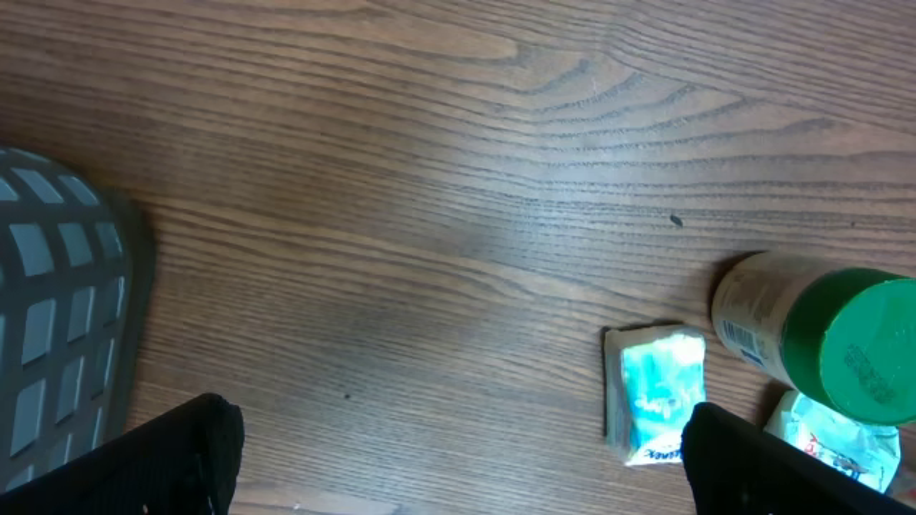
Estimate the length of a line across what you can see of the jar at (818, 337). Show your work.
Actual span ≈ 6.3 cm
Edges: (807, 395), (833, 262)
Span in pixels = √((833 − 807)² + (395 − 262)²) = 136 px
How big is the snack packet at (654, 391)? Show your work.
Actual span ≈ 7.4 cm
Edges: (654, 328), (654, 462)
Span in pixels = 462 − 328 = 134 px
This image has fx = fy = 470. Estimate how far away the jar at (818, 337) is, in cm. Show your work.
Distance from the camera = focal length × actual span ÷ span in pixels = 470 × 6.3 ÷ 136 = 21.8 cm
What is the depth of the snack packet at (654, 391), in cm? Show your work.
Distance from the camera = focal length × actual span ÷ span in pixels = 470 × 7.4 ÷ 134 = 26.0 cm
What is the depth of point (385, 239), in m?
0.265
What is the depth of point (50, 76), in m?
0.248
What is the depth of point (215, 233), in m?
0.262
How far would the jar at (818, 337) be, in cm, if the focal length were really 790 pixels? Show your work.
Distance from the camera = focal length × actual span ÷ span in pixels = 790 × 6.3 ÷ 136 = 36.6 cm
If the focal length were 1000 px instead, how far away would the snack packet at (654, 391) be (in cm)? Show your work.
Distance from the camera = focal length × actual span ÷ span in pixels = 1000 × 7.4 ÷ 134 = 55.2 cm
